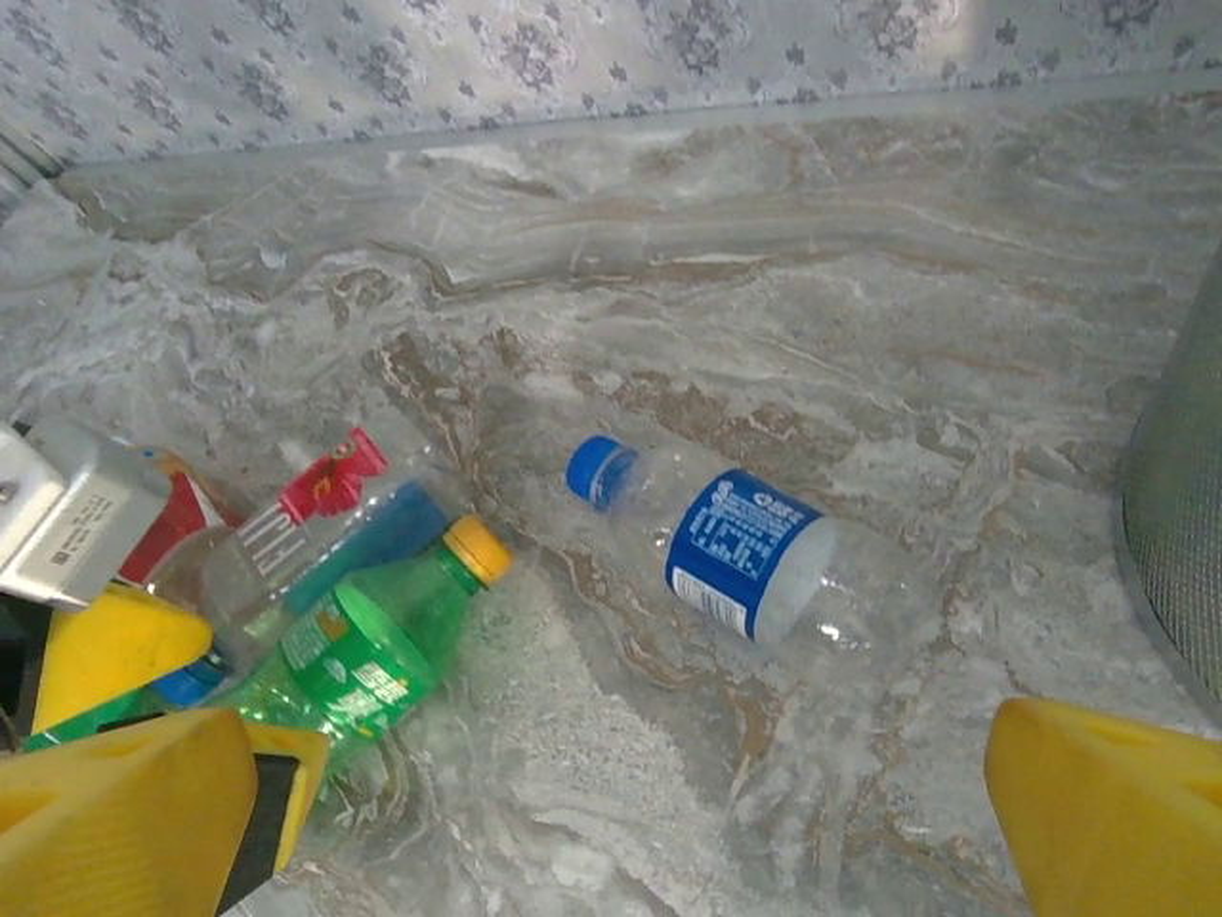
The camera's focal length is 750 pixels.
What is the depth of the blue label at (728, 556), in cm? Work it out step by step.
Physical size: about 5.2 cm
Opposite edges: (701, 608), (768, 485)
Apparent size = sqrt((768 - 701)^2 + (608 - 485)^2) = 140 px
Depth = focal length * physical size / apparent size = 750 * 5.2 / 140 = 27.9 cm
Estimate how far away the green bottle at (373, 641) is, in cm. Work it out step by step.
Physical size: about 5.6 cm
Opposite edges: (329, 594), (423, 696)
Apparent size = sqrt((423 - 329)^2 + (696 - 594)^2) = 139 px
Depth = focal length * physical size / apparent size = 750 * 5.6 / 139 = 30.2 cm
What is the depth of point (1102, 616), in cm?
27.6
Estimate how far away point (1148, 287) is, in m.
0.334
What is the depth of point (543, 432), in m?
0.387
